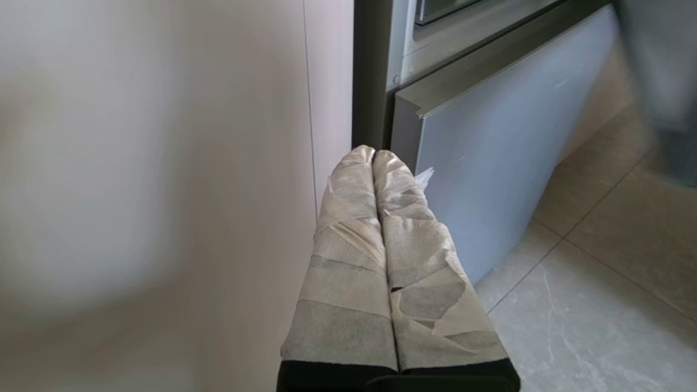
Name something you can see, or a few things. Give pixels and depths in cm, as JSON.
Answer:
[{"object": "bottom door", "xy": [495, 123], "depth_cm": 67.4}]

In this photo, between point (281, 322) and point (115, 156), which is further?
point (281, 322)

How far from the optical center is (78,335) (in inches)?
17.37

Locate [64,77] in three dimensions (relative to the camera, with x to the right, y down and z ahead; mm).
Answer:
(-197, -82, 297)

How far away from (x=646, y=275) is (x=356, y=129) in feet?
3.716

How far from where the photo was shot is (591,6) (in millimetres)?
749

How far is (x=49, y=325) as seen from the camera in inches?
16.04

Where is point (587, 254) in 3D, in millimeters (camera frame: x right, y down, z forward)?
(706, 173, 1338)

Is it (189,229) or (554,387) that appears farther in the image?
(554,387)

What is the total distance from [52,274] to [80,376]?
0.547 ft

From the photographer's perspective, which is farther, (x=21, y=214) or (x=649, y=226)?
(x=649, y=226)

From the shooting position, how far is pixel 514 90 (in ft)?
2.153

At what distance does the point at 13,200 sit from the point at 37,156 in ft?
0.130

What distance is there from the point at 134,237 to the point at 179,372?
0.923ft

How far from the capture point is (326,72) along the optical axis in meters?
0.482

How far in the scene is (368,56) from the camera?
52.7 cm

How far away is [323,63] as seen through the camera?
472 millimetres

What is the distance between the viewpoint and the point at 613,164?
1.574m
